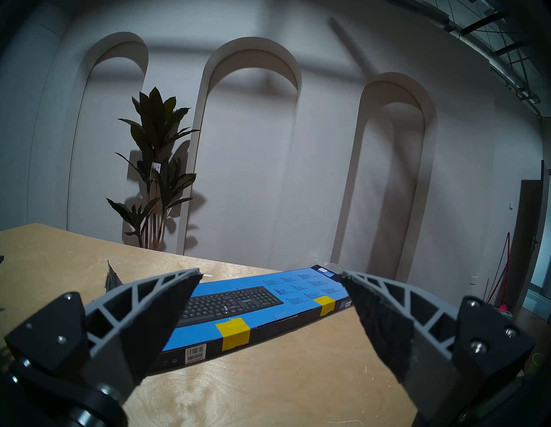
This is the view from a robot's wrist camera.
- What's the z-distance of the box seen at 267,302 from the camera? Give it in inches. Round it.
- Around 15 inches
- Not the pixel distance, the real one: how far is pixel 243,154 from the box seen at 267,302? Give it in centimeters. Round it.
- Around 163 centimeters
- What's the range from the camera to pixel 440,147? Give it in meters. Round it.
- Around 1.75 meters
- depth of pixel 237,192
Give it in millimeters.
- Around 1873 millimeters
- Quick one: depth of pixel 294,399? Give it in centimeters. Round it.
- Around 23 centimeters
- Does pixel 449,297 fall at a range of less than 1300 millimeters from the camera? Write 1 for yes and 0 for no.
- 0
